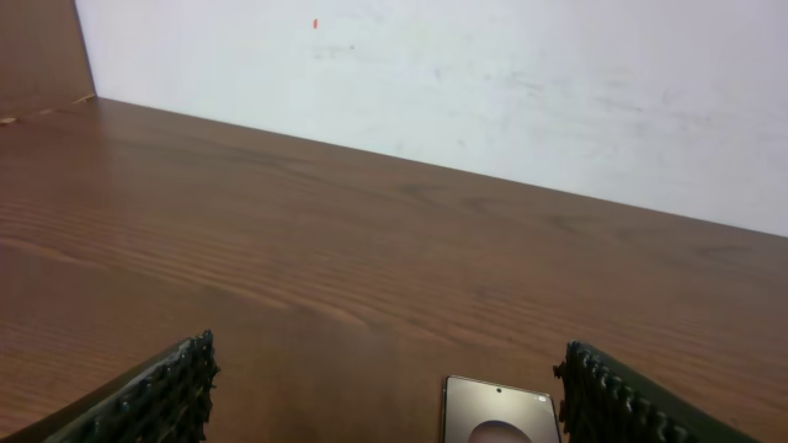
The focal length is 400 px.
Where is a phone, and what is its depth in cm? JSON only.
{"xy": [494, 412], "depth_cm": 26.4}
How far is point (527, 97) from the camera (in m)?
0.554
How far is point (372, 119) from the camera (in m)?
0.590
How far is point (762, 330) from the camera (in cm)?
40.7
